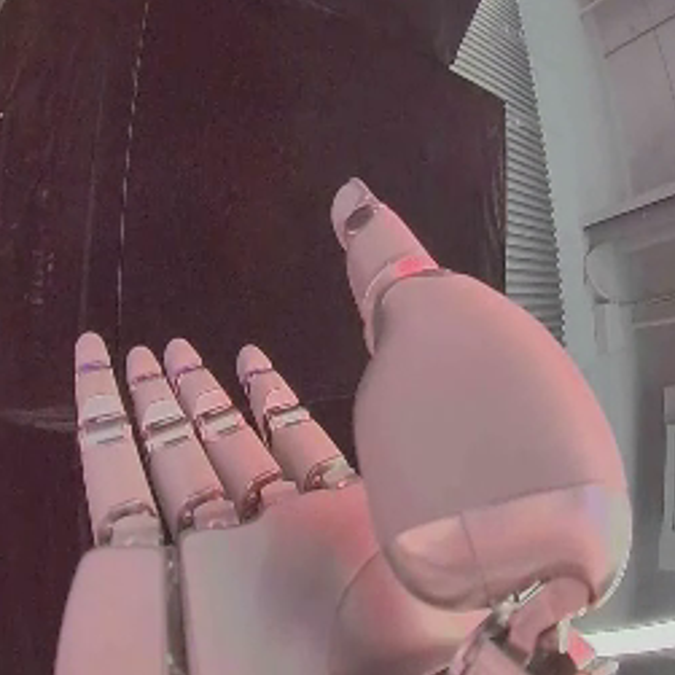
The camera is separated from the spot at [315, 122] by 83.8 cm.
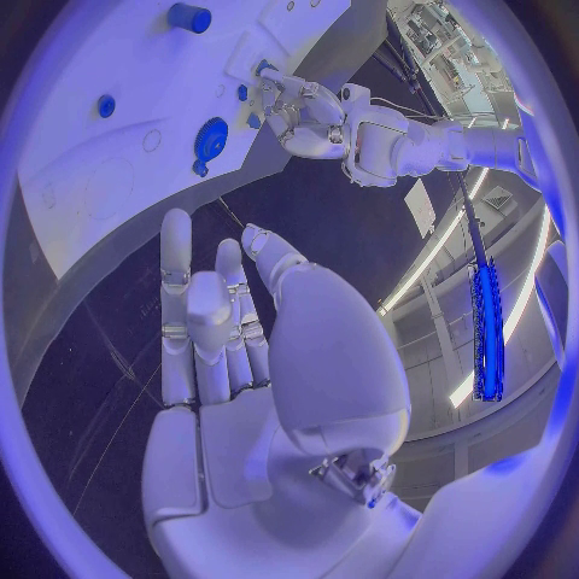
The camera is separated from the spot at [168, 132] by 12.6 cm.
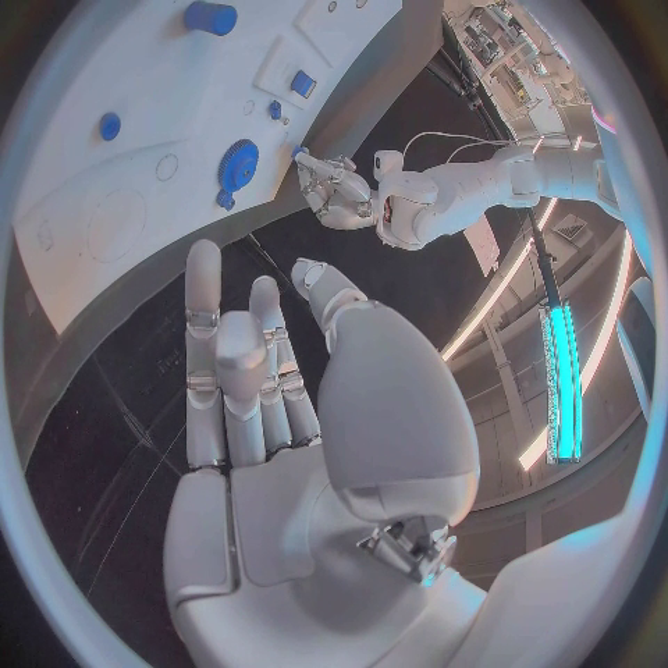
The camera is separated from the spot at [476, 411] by 213.6 cm.
